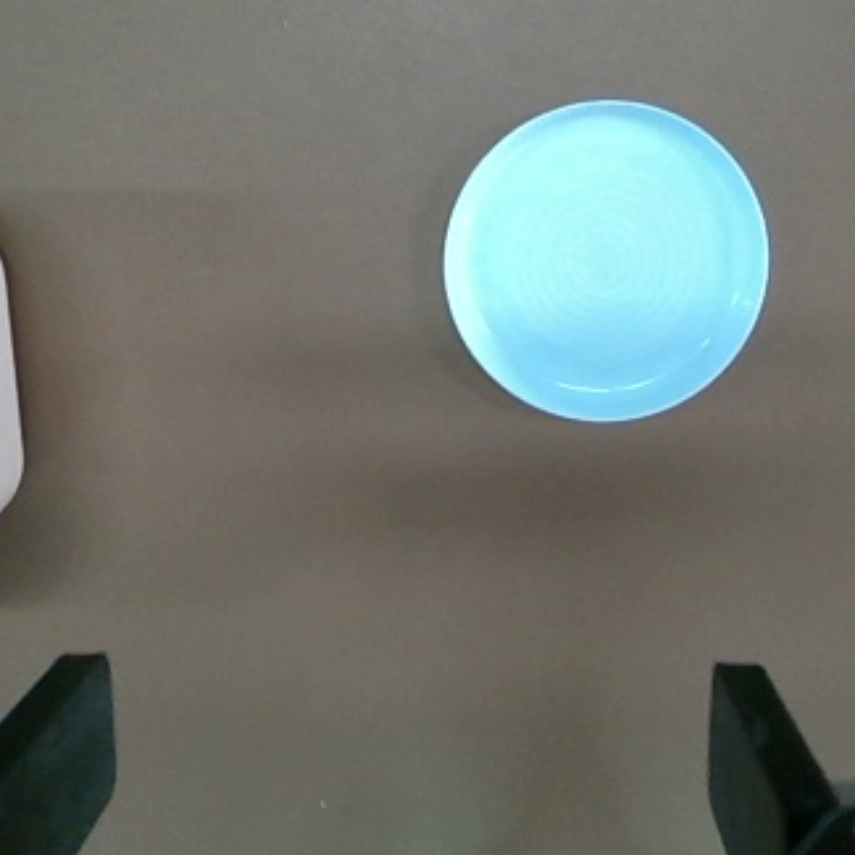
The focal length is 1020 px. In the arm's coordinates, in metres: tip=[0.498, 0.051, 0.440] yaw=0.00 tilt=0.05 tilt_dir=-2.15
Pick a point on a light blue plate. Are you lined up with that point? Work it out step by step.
Light blue plate: at (606, 235)
Where the gripper would land: (482, 301)
Gap right in the image ~ 0.072 m
Gap up in the image ~ 0.037 m
Image right, in the arm's axes = (cos(yaw), sin(yaw)) = (cos(0.00), sin(0.00)) = (1.000, 0.000)
Image up, in the arm's axes = (-sin(yaw), cos(yaw)) = (0.000, 1.000)
Move = gap right * image right + gap up * image up = 0.072 * (1.000, 0.000) + 0.037 * (0.000, 1.000) = (0.072, 0.037) m
Goal = tip + move = (0.498, 0.051) + (0.072, 0.037) = (0.570, 0.088) m
Distance to move = sqrt(0.072**2 + 0.037**2) = 0.081 m
Lined up (within 0.02 m)? 0.081 >= 0.02, so no
